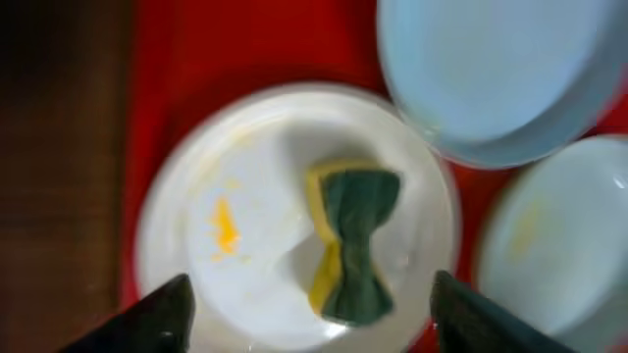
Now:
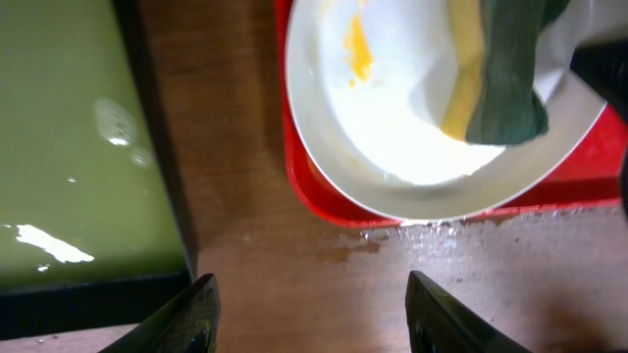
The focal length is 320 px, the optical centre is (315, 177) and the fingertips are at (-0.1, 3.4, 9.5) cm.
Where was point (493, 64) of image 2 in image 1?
[345, 252]
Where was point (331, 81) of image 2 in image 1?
[197, 254]
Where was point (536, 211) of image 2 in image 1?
out of view
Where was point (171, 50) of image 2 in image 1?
[11, 201]
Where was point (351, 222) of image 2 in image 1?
out of view
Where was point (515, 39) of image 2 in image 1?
[354, 236]
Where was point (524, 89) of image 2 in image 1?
[363, 279]
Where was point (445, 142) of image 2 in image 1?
[308, 310]
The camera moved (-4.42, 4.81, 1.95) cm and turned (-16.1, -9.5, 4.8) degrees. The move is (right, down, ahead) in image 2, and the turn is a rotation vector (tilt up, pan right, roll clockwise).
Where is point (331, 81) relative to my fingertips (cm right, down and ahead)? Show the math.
Same point in image 1: (197, 254)
Lens distortion: small
Corrected for the turn = (197, 254) rotated by (16.1, 9.5, -4.8) degrees = (260, 168)
Shift in y = 168 - 81 = 87 px
Pixels from centre = 168 - 177 = -9 px
Depth = (focal length × move down - pixels from centre × move ahead) / shift = (320 × 4.81 - (-9) × 1.95) / 87 = (1539.2 - (-17.55)) / 87 = 1556.75 / 87 = 17.9 cm
Right of the camera = (x - centre x) × depth / focal length = (331 - 315) × 17.9 / 320 = 0.9 cm
Down from the camera = (y - centre y) × depth / focal length = (81 - 177) × 17.9 / 320 = -5.4 cm
From the fingertips = (right, down, depth) - fingertips = (0.9, -5.4, 17.9) - (-0.1, 3.4, 9.5) = (1.0, -8.8, 8.4) cm
Between the fingers? no
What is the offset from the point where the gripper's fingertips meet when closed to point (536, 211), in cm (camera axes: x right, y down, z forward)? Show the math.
Same point in image 1: out of view, so can't triangulate
Depth by eye ≈ 22.3 cm
Right of the camera ≈ 15.6 cm
Down from the camera ≈ 2.4 cm
From the fingertips = (right, down, depth) - fingertips = (15.6, 2.4, 22.3) - (-0.1, 3.4, 9.5) = (15.7, -1.0, 12.8) cm
Between the fingers? no
